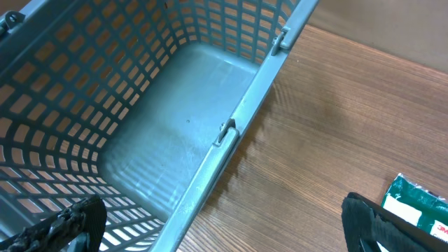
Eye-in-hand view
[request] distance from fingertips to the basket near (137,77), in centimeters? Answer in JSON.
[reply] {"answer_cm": 41.4}
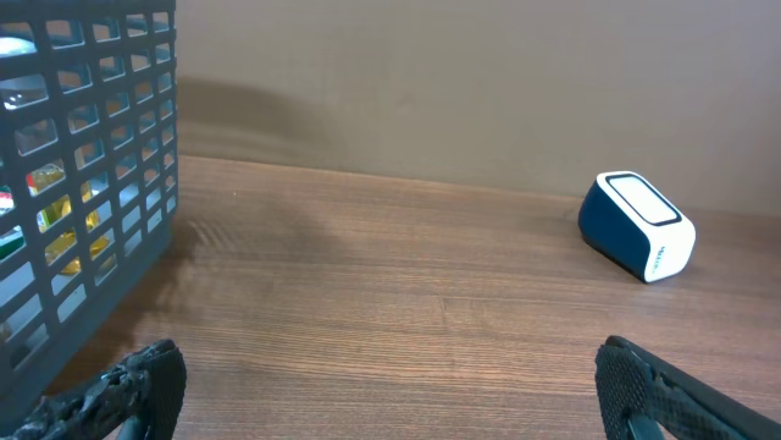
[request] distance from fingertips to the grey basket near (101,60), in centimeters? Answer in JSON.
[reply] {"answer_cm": 26.6}
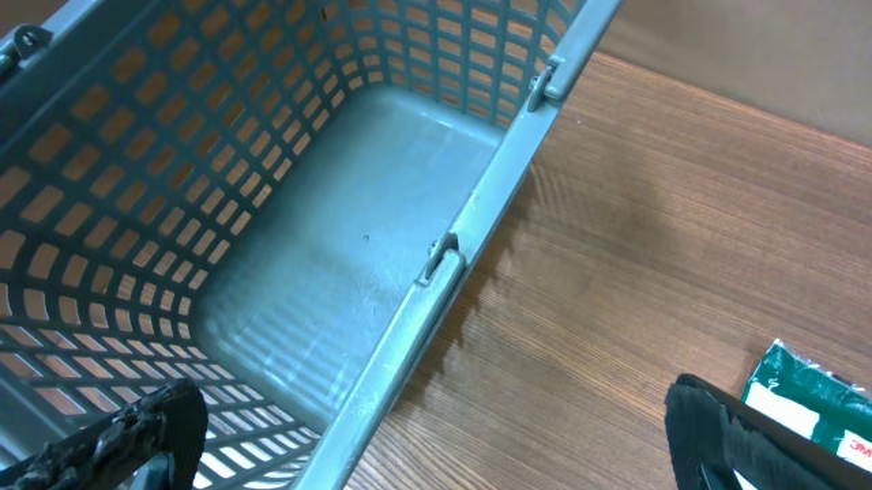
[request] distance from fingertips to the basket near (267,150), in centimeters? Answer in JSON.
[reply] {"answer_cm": 40.5}
